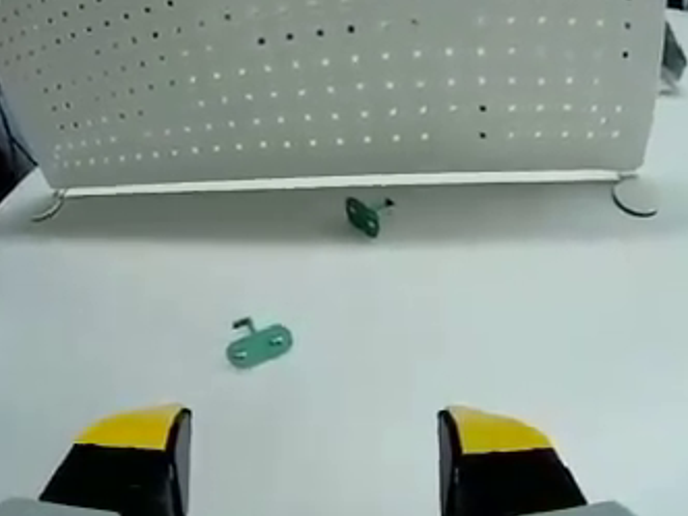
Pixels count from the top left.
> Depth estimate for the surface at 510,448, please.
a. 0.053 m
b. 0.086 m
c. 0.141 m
b
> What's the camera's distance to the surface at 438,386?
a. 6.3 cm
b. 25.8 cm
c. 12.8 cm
b
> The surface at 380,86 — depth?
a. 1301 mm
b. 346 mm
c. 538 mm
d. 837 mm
b
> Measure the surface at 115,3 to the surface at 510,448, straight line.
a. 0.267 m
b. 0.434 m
b
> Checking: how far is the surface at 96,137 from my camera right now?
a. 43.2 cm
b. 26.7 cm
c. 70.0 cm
a
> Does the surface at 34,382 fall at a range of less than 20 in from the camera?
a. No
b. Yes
b
